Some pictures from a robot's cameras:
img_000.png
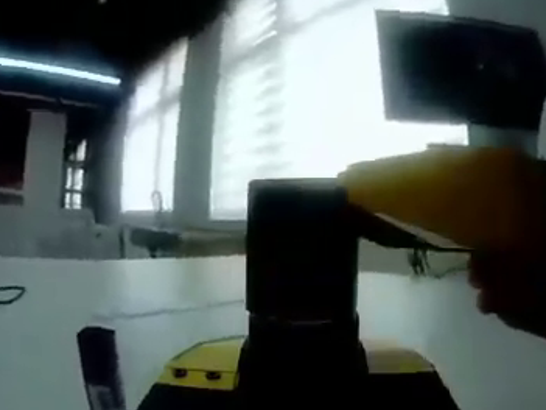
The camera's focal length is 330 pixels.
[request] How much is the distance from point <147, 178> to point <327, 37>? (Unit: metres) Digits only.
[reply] 2.47
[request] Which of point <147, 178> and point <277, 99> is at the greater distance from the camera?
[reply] point <147, 178>
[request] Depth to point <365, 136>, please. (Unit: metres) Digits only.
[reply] 1.50
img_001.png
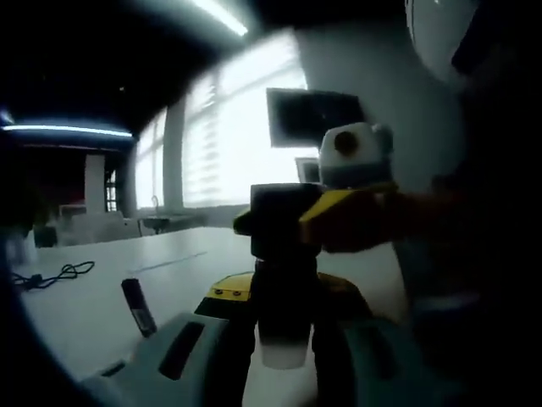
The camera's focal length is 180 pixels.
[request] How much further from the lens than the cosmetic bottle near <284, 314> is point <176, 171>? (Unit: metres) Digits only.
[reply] 2.19
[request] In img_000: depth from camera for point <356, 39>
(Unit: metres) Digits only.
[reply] 1.54
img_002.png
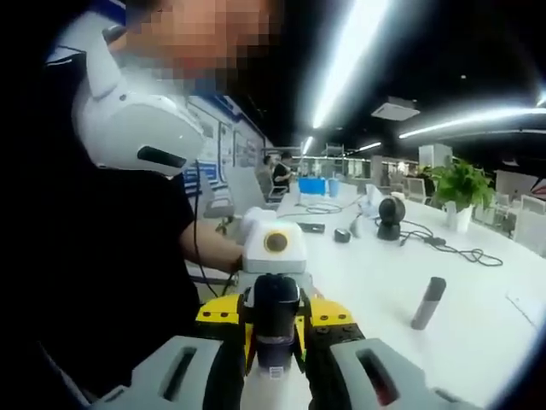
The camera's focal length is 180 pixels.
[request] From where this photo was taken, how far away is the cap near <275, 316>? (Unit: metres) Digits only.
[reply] 0.09
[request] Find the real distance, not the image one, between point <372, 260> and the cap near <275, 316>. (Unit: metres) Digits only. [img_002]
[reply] 0.38
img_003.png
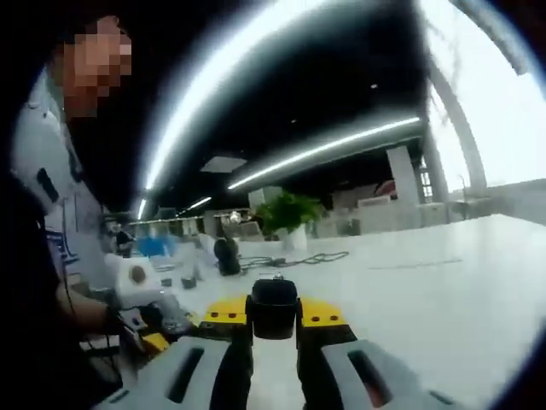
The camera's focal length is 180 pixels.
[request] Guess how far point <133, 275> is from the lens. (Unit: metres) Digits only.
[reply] 0.16
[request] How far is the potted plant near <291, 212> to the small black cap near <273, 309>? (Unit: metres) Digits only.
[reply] 0.81
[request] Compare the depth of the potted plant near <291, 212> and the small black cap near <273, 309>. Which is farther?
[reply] potted plant
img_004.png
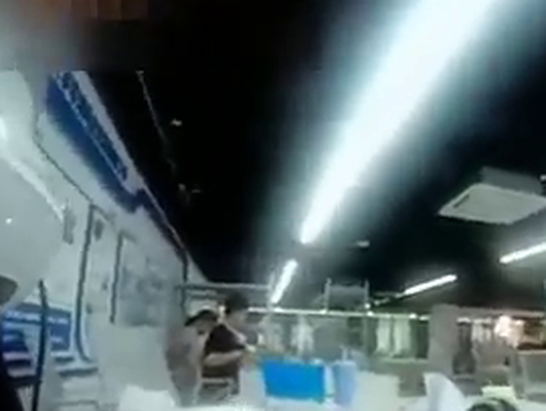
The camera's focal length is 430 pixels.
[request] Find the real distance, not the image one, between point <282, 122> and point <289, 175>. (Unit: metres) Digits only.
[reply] 0.86
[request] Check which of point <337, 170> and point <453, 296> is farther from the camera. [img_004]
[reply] point <453, 296>
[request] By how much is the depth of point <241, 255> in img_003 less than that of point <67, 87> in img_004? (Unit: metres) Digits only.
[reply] 1.15
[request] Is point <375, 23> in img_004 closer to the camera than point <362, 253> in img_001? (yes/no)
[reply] no
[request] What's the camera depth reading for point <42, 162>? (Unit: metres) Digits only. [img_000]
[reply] 3.96
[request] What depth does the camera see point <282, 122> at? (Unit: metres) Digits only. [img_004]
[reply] 3.25
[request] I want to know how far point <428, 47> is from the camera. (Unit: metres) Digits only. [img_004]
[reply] 2.11
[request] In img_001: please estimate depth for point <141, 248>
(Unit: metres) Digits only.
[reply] 0.62
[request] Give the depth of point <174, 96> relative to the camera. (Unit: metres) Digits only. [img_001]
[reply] 2.39
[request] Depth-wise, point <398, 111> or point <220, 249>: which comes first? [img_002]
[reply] point <220, 249>
